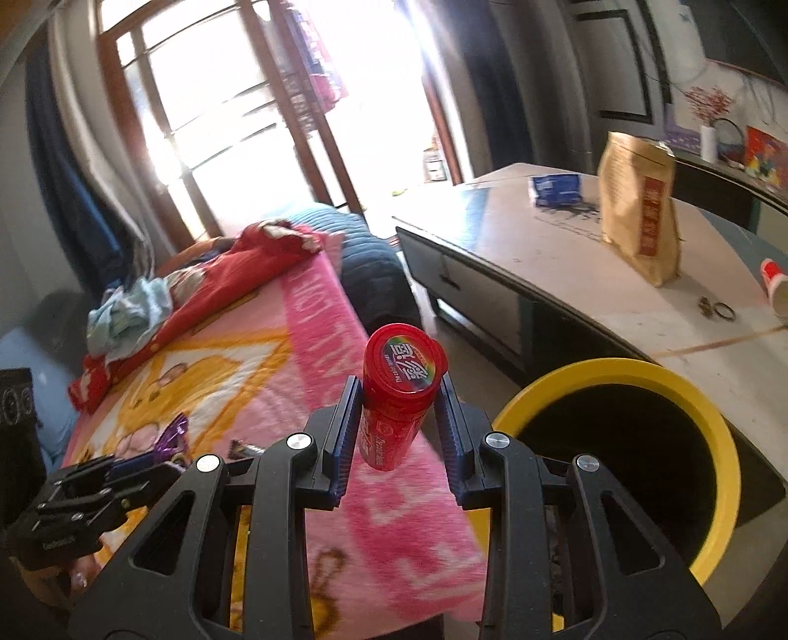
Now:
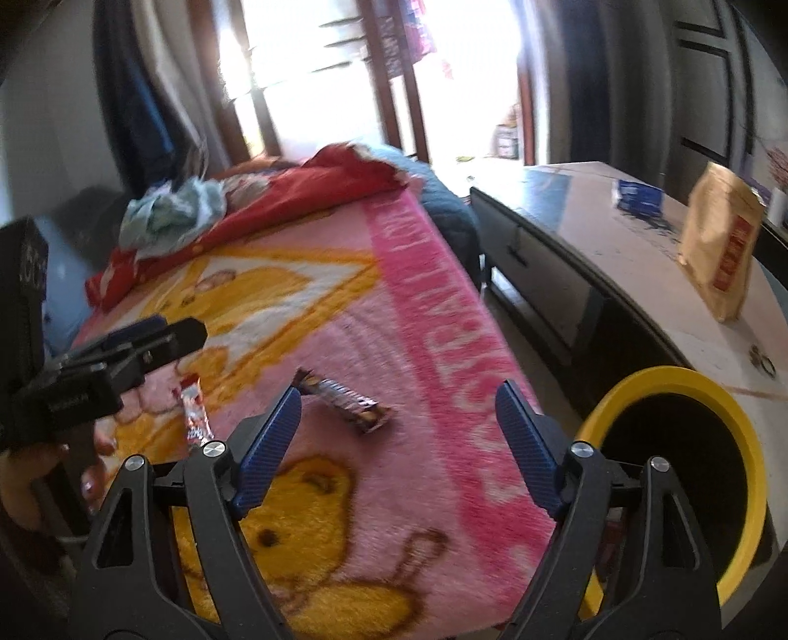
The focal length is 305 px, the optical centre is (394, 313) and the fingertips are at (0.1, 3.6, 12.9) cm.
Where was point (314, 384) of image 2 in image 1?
[241, 450]
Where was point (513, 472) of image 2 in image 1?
[393, 498]
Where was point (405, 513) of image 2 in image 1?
[314, 538]
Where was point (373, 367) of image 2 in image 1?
[286, 428]
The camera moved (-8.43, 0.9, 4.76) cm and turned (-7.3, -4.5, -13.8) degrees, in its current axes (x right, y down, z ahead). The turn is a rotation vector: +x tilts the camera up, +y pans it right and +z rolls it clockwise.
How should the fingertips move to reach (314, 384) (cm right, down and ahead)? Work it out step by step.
Same point in image 1: (241, 450)
Lens distortion: too large to triangulate
Depth: about 20.6 cm
Right of the camera: about -5.6 cm
Down from the camera: about 5.0 cm
Offset = (right, down, depth) - fingertips = (-5.6, 5.0, 20.6) - (0.1, 3.6, 12.9) = (-5.7, 1.4, 7.7) cm
Between the fingers? no
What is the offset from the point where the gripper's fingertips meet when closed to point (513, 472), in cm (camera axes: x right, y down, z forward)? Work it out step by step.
Same point in image 1: (393, 498)
Lens distortion: too large to triangulate
Depth: about 15.1 cm
Right of the camera: about 7.0 cm
Down from the camera: about 9.4 cm
Offset = (right, down, depth) - fingertips = (7.0, 9.4, 15.1) - (0.1, 3.6, 12.9) = (6.9, 5.8, 2.2) cm
Between the fingers? no
